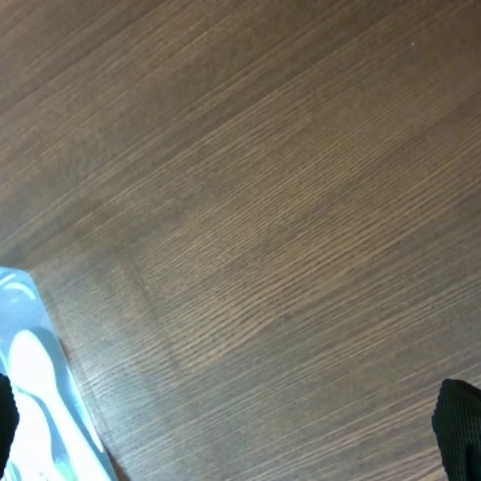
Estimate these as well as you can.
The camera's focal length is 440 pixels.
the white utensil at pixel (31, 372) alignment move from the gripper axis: Left 14.8 cm; down 15.6 cm.
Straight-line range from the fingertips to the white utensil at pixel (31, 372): 28.2 cm.
